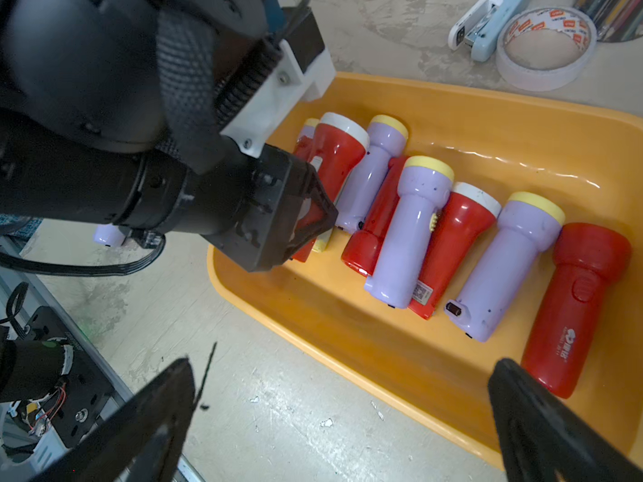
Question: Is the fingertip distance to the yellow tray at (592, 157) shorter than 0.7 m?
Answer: yes

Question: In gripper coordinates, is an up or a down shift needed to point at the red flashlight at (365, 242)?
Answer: down

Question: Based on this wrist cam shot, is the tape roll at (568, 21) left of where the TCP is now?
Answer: no

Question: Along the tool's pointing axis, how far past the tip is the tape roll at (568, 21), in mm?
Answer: 324 mm

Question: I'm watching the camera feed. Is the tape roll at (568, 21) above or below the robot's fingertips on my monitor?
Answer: above

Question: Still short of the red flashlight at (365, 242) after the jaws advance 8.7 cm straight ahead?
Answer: yes

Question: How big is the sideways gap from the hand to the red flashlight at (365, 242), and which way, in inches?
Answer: right: 0.7 in

